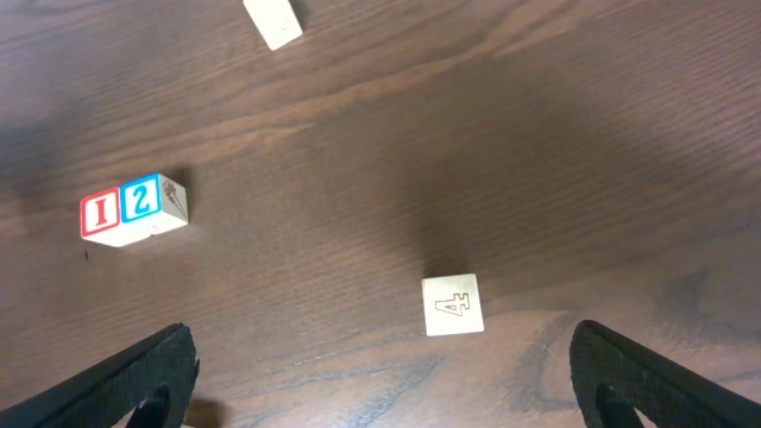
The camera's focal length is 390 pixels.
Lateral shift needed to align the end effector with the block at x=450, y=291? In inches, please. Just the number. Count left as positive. -1.5
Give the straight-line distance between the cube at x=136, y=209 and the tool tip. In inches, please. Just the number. 9.0
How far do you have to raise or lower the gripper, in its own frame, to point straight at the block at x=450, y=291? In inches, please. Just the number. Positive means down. 2.1
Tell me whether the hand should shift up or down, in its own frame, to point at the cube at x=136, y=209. down
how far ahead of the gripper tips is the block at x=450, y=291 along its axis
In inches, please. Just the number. 3.9
